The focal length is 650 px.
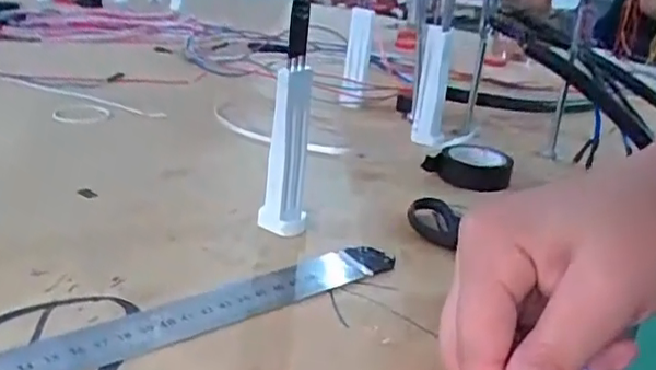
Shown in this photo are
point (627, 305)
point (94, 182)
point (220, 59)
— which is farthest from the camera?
point (220, 59)

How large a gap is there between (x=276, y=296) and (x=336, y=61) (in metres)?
0.394

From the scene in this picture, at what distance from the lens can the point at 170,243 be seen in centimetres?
35.8

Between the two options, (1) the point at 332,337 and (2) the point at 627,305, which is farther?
(1) the point at 332,337

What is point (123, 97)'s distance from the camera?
1.947ft

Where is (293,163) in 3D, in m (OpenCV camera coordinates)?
(-0.020, -0.012, 0.372)

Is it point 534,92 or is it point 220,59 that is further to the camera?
point 534,92

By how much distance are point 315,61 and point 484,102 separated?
0.585 feet

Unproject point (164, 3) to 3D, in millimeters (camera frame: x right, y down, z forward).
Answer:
(-311, -344, 1233)

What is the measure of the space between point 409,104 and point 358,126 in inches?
3.64

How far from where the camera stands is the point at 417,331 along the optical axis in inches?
12.07

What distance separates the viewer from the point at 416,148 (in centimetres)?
55.9

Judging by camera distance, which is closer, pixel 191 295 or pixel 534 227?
pixel 534 227

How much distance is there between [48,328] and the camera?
10.89 inches

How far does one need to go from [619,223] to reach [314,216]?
205 millimetres

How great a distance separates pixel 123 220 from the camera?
0.376 meters

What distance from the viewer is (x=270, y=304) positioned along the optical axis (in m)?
0.310

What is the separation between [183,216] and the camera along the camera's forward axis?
1.265ft

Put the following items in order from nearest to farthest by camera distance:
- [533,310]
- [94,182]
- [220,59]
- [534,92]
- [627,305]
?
[627,305] → [533,310] → [94,182] → [220,59] → [534,92]

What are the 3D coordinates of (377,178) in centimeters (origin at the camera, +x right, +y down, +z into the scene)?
(3.7, -0.4, 47.7)

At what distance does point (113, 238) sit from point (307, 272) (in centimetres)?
10.9

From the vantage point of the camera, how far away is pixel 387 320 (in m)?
0.311

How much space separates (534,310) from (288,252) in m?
0.145
